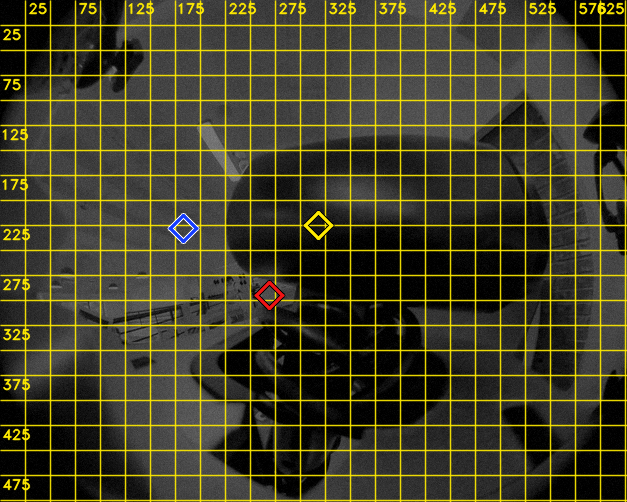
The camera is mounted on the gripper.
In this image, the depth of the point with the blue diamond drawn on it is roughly 3.8 metres.
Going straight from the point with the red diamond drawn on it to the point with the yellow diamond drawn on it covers 5.5 metres.
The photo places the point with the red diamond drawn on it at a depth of 5.0 metres.
